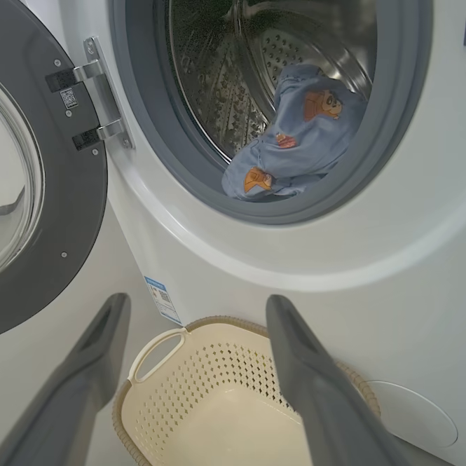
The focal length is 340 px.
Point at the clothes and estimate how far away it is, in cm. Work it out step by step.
Position in the image: (293, 151)
Opposite edges: (264, 198), (332, 79)
Apparent size = √((332 - 264)² + (198 - 79)²) = 137 px
Physical size ≈ 14.5 cm
Distance from the camera = focal length · physical size / apparent size = 340 · 14.5 / 137 = 36.0 cm
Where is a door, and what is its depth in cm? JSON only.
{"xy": [69, 228], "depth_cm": 48.4}
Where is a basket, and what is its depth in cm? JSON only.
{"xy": [161, 347], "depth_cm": 51.6}
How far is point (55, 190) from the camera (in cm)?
45.6
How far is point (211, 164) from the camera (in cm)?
47.1
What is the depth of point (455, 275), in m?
0.26
